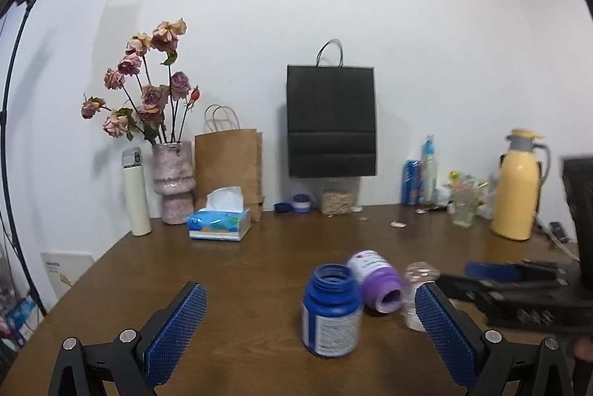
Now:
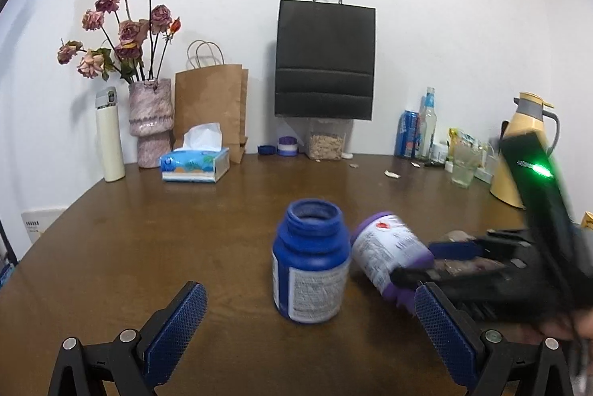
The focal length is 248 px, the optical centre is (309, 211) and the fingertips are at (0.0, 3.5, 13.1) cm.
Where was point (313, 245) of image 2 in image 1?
[334, 298]
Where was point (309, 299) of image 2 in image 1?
[332, 338]
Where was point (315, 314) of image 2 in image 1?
[336, 349]
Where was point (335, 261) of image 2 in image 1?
[351, 309]
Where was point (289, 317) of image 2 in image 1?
[315, 353]
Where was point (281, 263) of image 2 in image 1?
[310, 312]
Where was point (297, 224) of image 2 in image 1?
[321, 284]
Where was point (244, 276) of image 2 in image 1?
[275, 323]
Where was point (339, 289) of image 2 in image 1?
[356, 329]
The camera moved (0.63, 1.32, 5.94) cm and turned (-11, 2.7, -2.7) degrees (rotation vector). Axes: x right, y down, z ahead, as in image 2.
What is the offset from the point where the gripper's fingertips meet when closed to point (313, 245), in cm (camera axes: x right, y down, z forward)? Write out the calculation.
Match in image 1: (334, 298)
Lens distortion: small
With the camera's turn undone = (334, 298) rotated by (11, -2.7, 2.7) degrees = (318, 248)
Shift in x = 318 - 313 = 5 px, too small to triangulate
Estimated depth ≈ 16.7 cm
Right of the camera = (x - centre x) × depth / focal length = (313 - 309) × 16.7 / 248 = 0.3 cm
Down from the camera = (y - centre y) × depth / focal length = (245 - 211) × 16.7 / 248 = 2.3 cm
From the fingertips = (right, down, depth) - fingertips = (0.3, 2.3, 16.7) - (0.0, 3.5, 13.1) = (0.3, -1.2, 3.6) cm
Between the fingers? no
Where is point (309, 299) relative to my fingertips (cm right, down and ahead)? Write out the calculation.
Match in image 1: (332, 338)
Lens distortion: too large to triangulate
Estimated depth ≈ 18.2 cm
Right of the camera ≈ 0.0 cm
Down from the camera ≈ 6.8 cm
From the fingertips = (right, down, depth) - fingertips = (0.0, 6.8, 18.2) - (0.0, 3.5, 13.1) = (0.0, 3.3, 5.1) cm
Between the fingers? no
